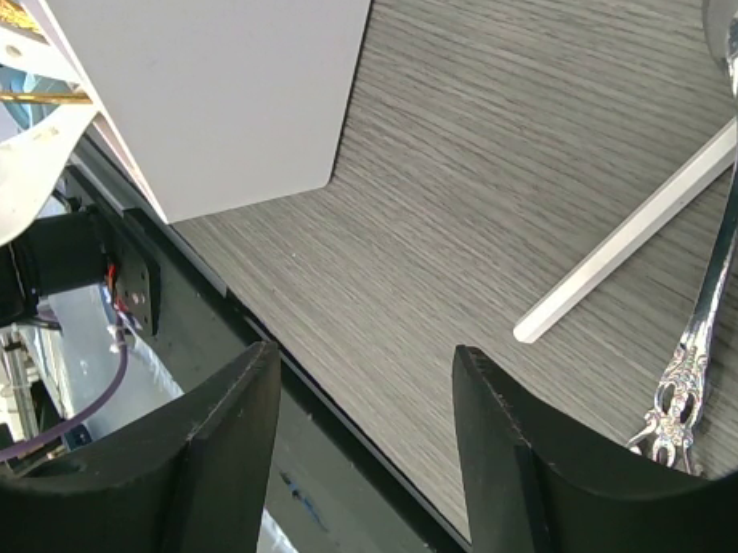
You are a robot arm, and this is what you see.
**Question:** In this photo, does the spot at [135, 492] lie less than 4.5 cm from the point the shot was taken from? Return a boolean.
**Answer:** false

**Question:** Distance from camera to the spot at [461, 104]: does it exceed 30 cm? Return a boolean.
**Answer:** false

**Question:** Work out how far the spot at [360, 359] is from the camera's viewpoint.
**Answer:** 27.6 cm

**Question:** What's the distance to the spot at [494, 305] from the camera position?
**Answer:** 20.5 cm

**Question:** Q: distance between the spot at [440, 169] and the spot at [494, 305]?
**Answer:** 4.9 cm

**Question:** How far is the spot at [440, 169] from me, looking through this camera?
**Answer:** 20.9 cm

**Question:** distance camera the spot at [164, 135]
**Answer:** 19.4 cm

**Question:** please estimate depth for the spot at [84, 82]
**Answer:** 17.5 cm

